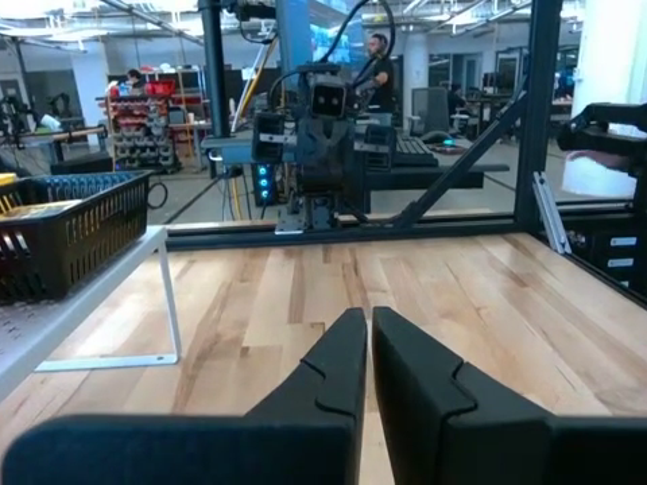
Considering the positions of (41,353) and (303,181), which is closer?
(41,353)

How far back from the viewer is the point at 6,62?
161.93 inches

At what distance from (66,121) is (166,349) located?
15.367ft

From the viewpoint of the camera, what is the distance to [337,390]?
0.210 feet

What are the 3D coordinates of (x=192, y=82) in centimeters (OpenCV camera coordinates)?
(-132.7, -161.3, 443.4)

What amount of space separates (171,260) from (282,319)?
11.81 inches

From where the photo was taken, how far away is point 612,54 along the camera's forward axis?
3318 millimetres

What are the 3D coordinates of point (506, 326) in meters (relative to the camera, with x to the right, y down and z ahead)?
(0.196, 0.090, 0.463)

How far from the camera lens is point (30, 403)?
383 mm

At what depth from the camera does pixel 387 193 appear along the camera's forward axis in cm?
113.9

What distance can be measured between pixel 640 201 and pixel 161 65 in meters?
4.43

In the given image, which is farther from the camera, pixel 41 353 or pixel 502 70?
pixel 502 70

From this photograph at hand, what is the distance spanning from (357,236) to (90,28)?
14.616ft

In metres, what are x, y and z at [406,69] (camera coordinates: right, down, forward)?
(0.745, -1.554, 3.915)

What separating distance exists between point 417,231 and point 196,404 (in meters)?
0.50

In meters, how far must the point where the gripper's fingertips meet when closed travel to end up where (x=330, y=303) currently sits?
0.43

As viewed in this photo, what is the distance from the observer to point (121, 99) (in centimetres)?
433.2

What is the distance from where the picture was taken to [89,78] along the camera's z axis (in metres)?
4.23

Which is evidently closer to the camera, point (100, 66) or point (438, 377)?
point (438, 377)

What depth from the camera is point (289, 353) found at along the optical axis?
43.8 cm

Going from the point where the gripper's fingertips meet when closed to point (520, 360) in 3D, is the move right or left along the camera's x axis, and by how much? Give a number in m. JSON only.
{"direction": "right", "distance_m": 0.173}

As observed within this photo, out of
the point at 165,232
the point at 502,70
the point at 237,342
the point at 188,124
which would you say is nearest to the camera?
the point at 165,232

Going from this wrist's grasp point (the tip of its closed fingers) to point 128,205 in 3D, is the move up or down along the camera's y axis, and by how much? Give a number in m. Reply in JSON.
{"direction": "up", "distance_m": 0.048}

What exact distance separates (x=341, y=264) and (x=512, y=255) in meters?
0.26

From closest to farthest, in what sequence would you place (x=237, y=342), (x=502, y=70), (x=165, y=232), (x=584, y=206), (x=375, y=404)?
(x=375, y=404)
(x=165, y=232)
(x=237, y=342)
(x=584, y=206)
(x=502, y=70)

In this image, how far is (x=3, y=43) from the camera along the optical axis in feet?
13.32

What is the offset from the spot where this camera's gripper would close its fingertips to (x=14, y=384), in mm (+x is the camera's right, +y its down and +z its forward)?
(-153, 45, 90)
